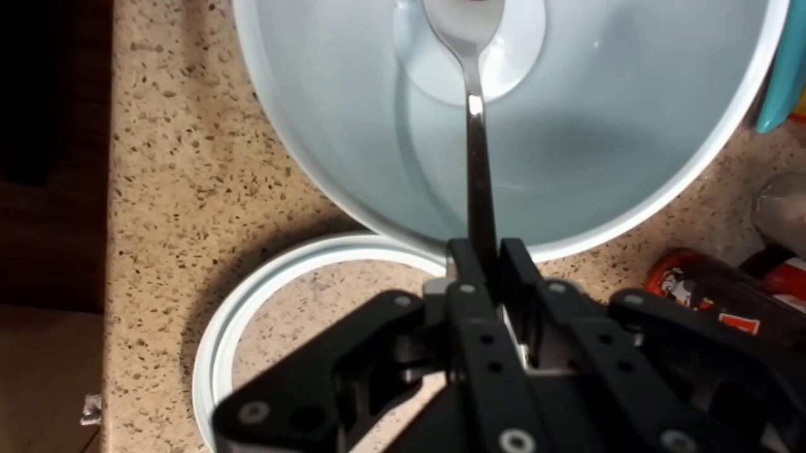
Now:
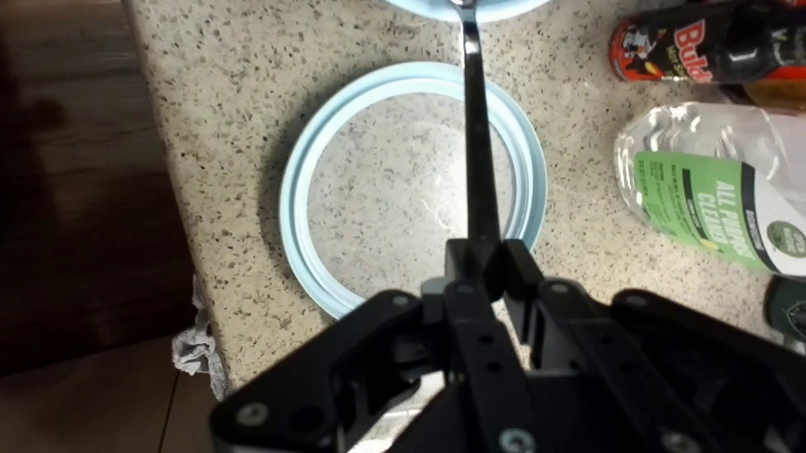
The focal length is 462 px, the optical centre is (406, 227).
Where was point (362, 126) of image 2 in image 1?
[327, 279]
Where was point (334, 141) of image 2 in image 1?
[291, 285]
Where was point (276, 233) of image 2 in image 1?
[196, 358]
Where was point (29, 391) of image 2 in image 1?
[13, 328]
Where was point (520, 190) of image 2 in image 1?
hidden
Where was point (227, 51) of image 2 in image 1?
[201, 165]
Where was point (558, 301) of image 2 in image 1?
on the gripper
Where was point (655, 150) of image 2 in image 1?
hidden
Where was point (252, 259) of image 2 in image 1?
[161, 376]
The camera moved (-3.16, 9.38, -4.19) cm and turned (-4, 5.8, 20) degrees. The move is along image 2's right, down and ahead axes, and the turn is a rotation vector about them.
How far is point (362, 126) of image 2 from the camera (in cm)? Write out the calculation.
In image 1: (327, 279)
Lens distortion: small
Without the rotation = (327, 279) rotated by (4, -5.8, -20) degrees = (297, 280)
Disparity in y = 280 - 126 = 154 px
Pixels from centre = 280 - 227 = 53 px
Depth = (focal length * move down - pixels from centre * move ahead) / disparity = (462 * 9.38 - 53 * (-4.19)) / 154 = (4333.56 - (-222.07)) / 154 = 4555.63 / 154 = 29.6 cm
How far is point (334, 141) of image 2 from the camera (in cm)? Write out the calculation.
In image 1: (291, 285)
Lens distortion: small
Without the rotation = (291, 285) rotated by (4, -5.8, -20) degrees = (264, 299)
Disparity in y = 299 - 141 = 158 px
Pixels from centre = 299 - 227 = 72 px
Depth = (focal length * move down - pixels from centre * move ahead) / disparity = (462 * 9.38 - 72 * (-4.19)) / 158 = (4333.56 - (-301.68)) / 158 = 4635.24 / 158 = 29.3 cm
